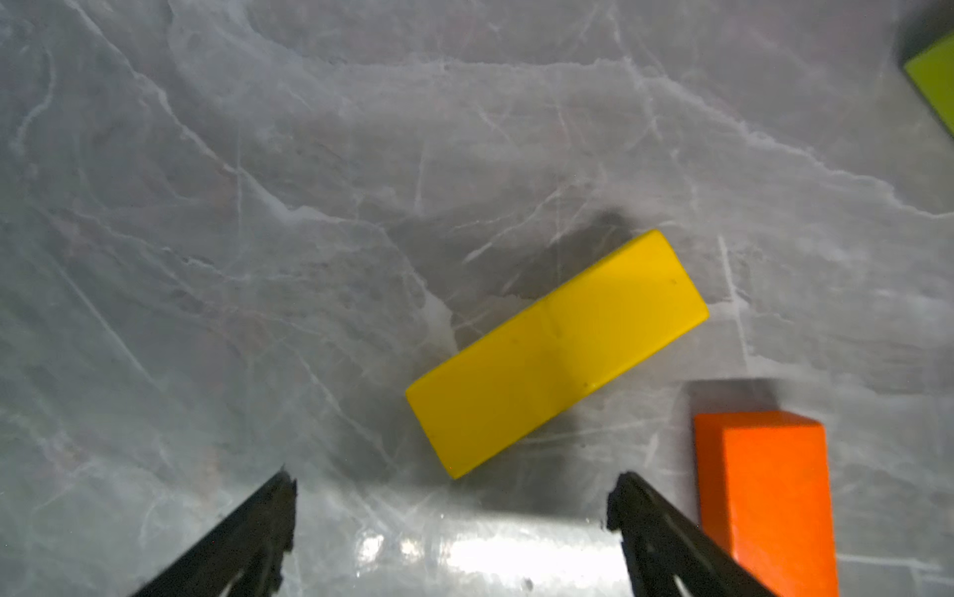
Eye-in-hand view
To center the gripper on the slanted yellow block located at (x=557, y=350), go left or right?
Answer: right
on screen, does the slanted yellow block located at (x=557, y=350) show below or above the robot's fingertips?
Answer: above
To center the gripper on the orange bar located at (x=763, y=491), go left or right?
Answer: right
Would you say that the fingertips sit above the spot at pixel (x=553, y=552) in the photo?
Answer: yes
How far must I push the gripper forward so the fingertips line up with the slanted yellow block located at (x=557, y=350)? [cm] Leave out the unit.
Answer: 2.1
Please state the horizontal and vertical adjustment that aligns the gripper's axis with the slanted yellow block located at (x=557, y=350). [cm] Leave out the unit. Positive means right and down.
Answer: [2.9, -3.0]
